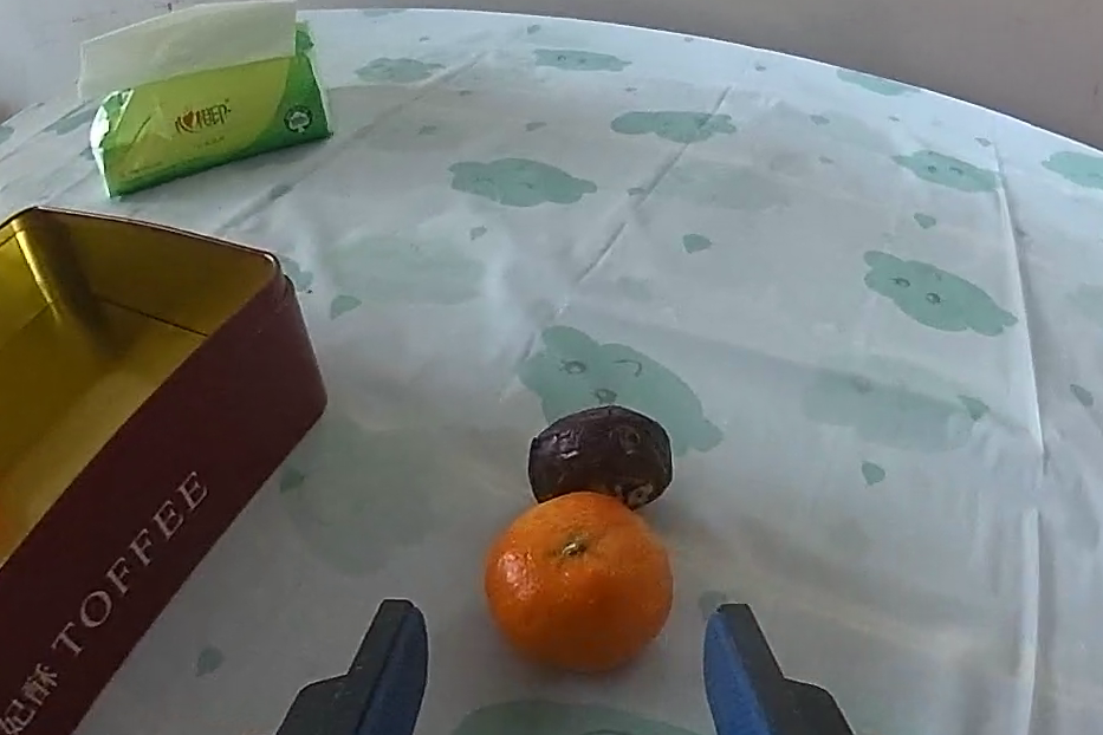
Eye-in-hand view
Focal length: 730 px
1. Compared to the dark fruit near (614,448), is the orange near (573,577) down or up on screen?
down
2. Would you say the orange near (573,577) is narrower than 10 cm?
yep
